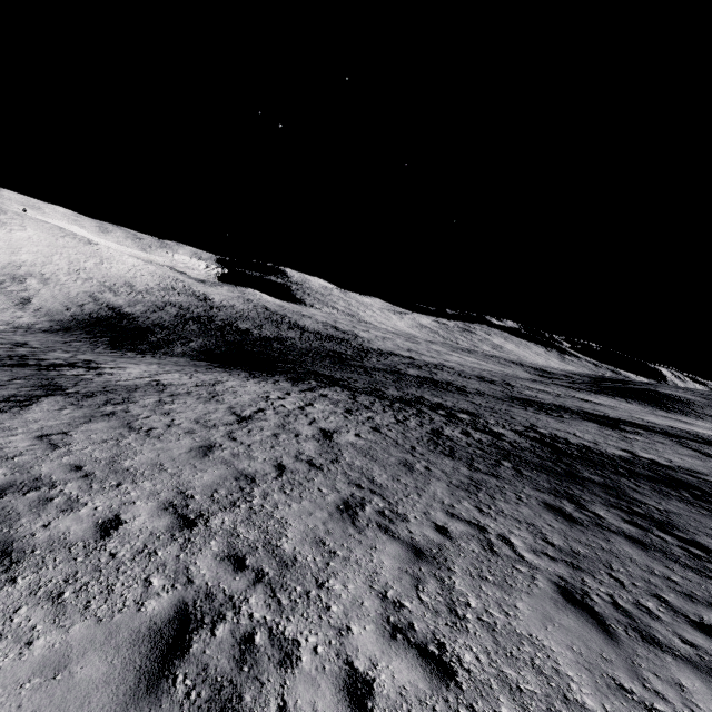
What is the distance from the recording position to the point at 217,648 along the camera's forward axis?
3.65m

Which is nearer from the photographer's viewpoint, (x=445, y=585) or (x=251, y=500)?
(x=445, y=585)

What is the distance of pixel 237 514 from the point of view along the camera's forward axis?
249 inches

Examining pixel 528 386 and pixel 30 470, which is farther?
pixel 528 386

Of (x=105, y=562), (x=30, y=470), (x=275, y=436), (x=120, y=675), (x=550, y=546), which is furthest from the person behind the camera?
(x=275, y=436)

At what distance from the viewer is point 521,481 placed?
11367 millimetres

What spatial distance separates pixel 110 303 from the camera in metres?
74.9

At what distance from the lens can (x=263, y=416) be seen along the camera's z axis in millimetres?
14211

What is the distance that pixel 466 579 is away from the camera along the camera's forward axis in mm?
5738

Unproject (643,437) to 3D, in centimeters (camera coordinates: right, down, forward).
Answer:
(1780, 506, 2203)

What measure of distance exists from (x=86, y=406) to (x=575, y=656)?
13.1m

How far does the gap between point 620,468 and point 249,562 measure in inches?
603

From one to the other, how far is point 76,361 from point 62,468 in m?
21.3

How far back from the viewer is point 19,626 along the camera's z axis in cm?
343

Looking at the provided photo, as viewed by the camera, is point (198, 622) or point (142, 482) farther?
point (142, 482)

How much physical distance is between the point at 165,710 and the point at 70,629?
1.36 meters

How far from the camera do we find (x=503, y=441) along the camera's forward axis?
55.2 ft

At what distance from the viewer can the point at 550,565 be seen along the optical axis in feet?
21.7

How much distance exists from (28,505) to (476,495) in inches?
368

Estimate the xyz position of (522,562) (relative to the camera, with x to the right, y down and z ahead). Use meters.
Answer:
(3.07, 3.81, 6.57)

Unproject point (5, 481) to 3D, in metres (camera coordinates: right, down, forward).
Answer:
(-5.75, 2.05, 5.84)

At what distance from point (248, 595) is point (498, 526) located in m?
5.75

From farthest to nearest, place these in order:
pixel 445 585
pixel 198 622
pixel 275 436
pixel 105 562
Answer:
1. pixel 275 436
2. pixel 445 585
3. pixel 105 562
4. pixel 198 622
